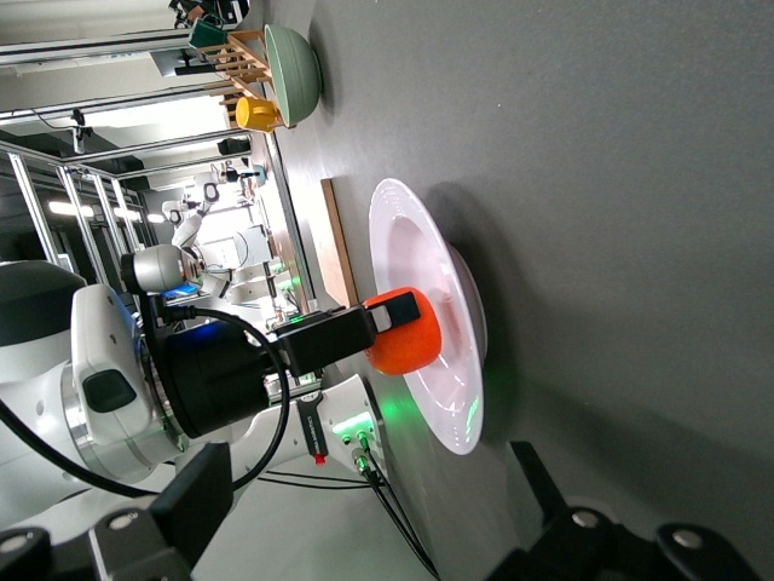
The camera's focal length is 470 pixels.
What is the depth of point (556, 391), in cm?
26.1
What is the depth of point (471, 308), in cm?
32.3
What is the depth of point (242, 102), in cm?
103.2
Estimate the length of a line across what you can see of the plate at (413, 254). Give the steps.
True size: about 19.4 cm
Edges: (393, 179), (475, 446)
Apparent size = sqrt((475 - 393)^2 + (446 - 179)^2) = 279 px
